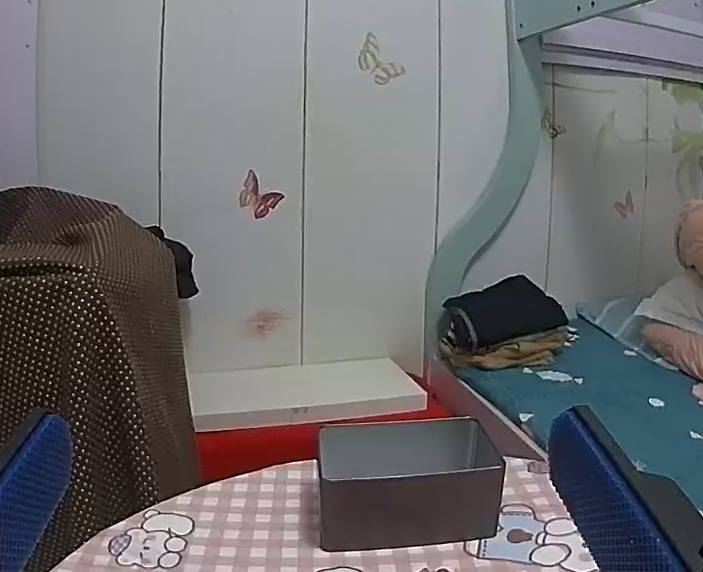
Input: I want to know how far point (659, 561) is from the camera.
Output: 0.2ft
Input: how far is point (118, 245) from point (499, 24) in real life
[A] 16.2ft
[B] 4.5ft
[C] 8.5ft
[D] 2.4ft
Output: [B] 4.5ft
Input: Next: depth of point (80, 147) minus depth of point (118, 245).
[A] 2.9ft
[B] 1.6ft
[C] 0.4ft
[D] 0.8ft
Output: [B] 1.6ft
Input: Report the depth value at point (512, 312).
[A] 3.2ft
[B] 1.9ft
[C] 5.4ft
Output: [C] 5.4ft
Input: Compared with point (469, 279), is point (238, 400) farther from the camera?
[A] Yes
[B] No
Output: [B] No
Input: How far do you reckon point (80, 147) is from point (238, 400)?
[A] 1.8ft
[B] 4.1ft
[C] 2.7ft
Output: [C] 2.7ft
